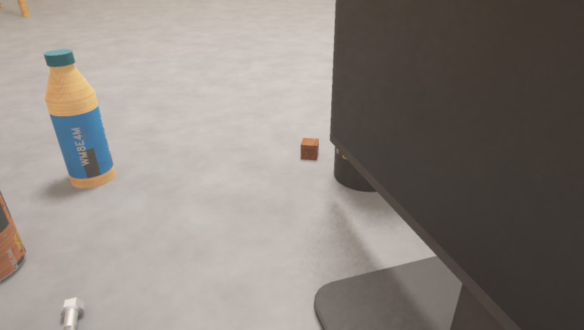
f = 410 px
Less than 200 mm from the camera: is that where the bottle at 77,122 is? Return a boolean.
False
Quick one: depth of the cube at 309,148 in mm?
587 mm
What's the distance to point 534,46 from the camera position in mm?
195 mm
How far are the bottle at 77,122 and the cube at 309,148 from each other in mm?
301 mm
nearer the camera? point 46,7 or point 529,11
Point 529,11
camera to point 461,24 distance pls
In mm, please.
240 mm
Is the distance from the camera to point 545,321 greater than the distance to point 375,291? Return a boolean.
False
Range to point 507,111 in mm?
217 mm
